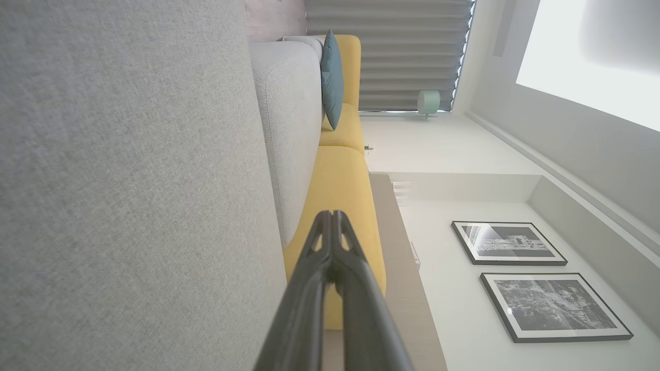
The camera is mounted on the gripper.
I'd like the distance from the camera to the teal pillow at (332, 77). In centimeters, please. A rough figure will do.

161 centimeters

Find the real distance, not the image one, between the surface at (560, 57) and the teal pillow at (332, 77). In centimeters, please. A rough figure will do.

207 centimeters

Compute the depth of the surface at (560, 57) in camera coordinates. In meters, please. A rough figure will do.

2.07 meters

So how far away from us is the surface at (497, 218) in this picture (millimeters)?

2003 millimeters

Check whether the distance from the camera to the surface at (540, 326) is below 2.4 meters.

yes

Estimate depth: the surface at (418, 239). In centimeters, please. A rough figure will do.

180 centimeters

